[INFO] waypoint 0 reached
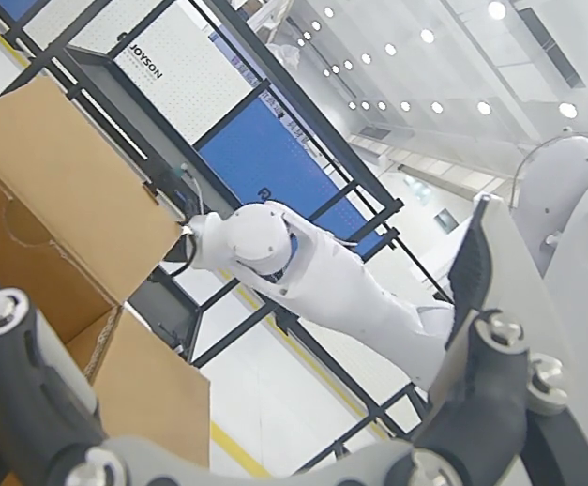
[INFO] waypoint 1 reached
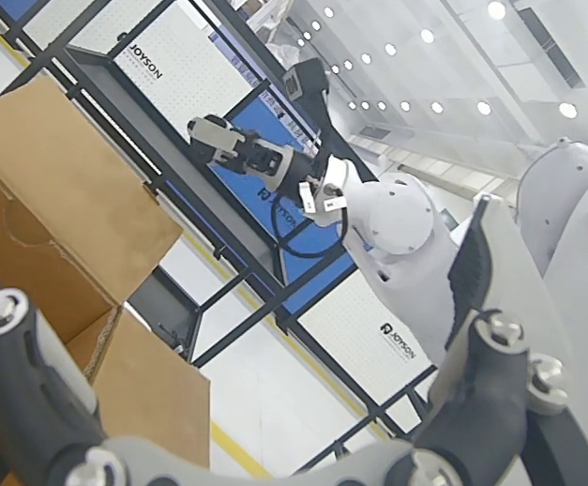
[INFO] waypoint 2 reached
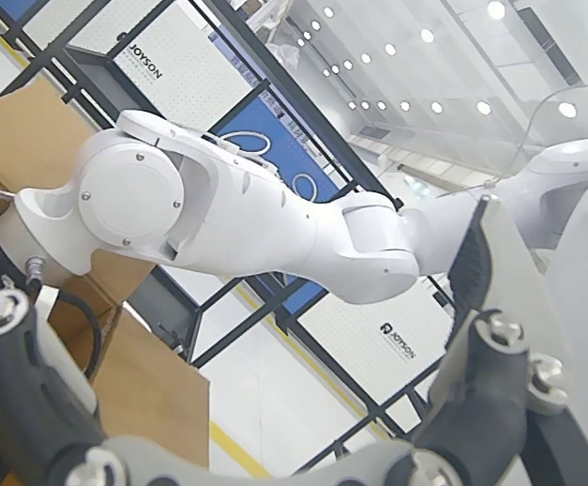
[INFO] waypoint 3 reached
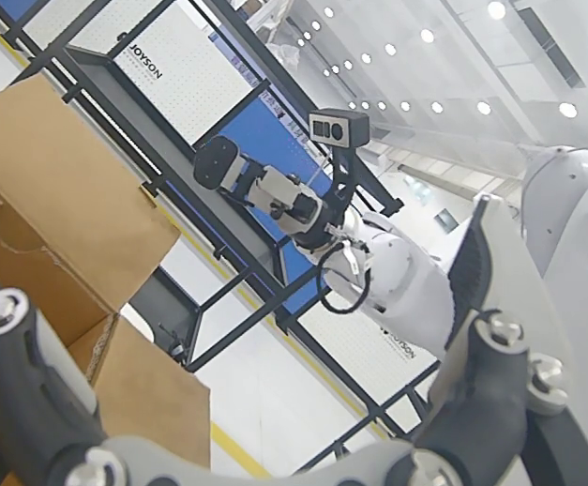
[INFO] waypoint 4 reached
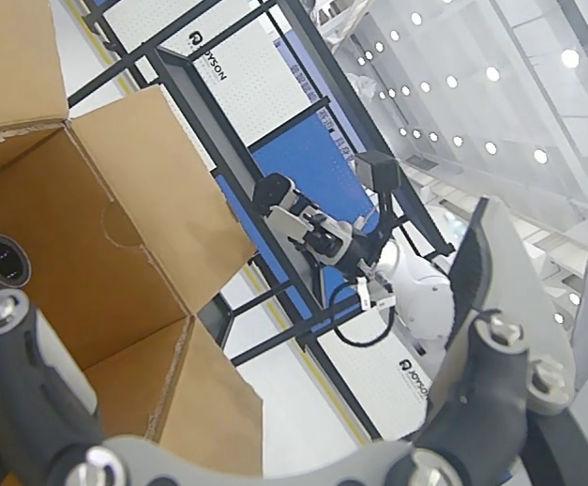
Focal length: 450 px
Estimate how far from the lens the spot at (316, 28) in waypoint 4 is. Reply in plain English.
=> Approximately 0.94m.
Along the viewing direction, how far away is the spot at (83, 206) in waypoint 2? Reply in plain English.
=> Somewhere near 0.29m.
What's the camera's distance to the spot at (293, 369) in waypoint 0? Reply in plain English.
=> About 3.15m from the camera.
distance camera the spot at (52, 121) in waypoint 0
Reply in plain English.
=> Roughly 0.41m.
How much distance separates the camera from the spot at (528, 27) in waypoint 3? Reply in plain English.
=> I'd say 5.49m.
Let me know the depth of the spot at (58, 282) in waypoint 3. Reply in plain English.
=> 0.39m or so.
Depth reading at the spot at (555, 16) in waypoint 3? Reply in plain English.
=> Maybe 5.05m.
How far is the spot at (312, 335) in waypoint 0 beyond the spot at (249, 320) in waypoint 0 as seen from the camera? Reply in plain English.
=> Something like 2.39m.
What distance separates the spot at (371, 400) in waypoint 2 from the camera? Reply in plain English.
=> Approximately 3.66m.
